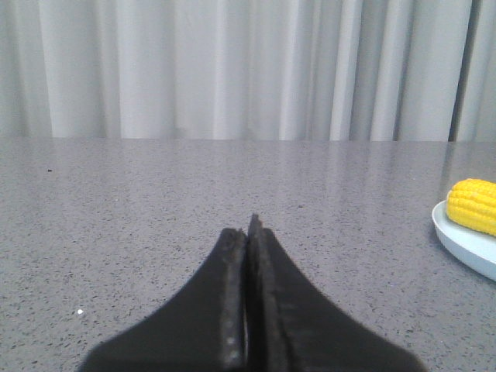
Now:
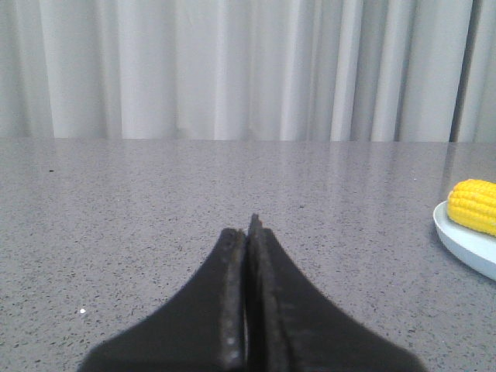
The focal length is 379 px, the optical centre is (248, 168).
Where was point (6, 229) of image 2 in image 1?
[4, 229]
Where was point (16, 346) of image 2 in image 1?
[13, 347]
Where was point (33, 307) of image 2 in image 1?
[30, 307]
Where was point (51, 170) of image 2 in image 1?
[49, 170]
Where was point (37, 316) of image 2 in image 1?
[34, 317]
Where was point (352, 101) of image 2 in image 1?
[351, 100]
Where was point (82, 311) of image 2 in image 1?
[80, 311]
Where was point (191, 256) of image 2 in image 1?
[190, 256]
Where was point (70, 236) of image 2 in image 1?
[68, 236]
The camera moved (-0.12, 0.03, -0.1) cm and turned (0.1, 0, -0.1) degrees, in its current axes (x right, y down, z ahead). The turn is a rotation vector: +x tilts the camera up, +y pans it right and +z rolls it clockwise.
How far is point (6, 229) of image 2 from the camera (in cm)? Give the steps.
Match in image 1: (4, 229)
Lens distortion: small
Corrected for the turn = (4, 229) rotated by (-0.1, 0, 0.1) degrees = (4, 229)
Parallax in x = 4 − 6 = -2 px, too small to triangulate
Depth ≈ 36.7 cm
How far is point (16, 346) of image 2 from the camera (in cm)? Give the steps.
Match in image 1: (13, 347)
Lens distortion: small
Corrected for the turn = (13, 347) rotated by (-0.1, 0, 0.1) degrees = (12, 347)
Parallax in x = 12 − 16 = -4 px, too small to triangulate
Depth ≈ 22.5 cm
